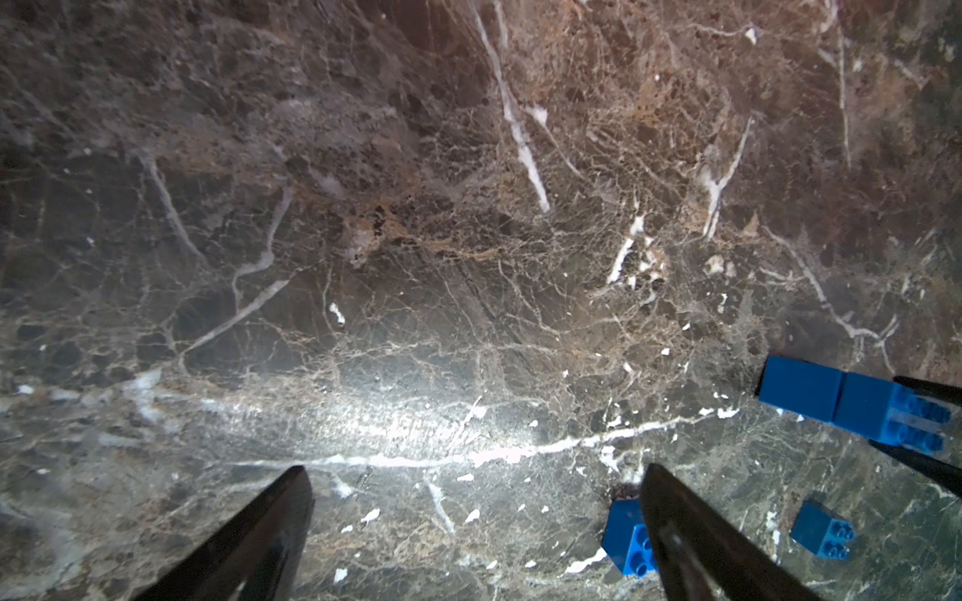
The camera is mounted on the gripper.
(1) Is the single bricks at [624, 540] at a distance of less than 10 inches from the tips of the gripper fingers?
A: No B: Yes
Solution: B: Yes
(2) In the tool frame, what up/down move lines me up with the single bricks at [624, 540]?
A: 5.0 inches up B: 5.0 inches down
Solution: B: 5.0 inches down
